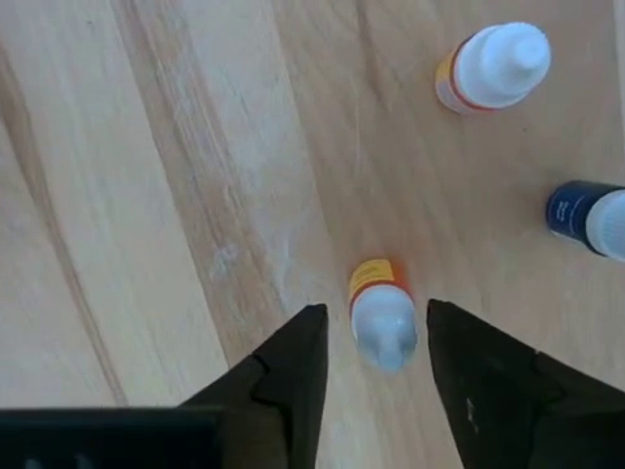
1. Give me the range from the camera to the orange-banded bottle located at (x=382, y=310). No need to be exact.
10 cm.
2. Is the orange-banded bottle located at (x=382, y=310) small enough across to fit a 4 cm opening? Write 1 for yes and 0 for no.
1
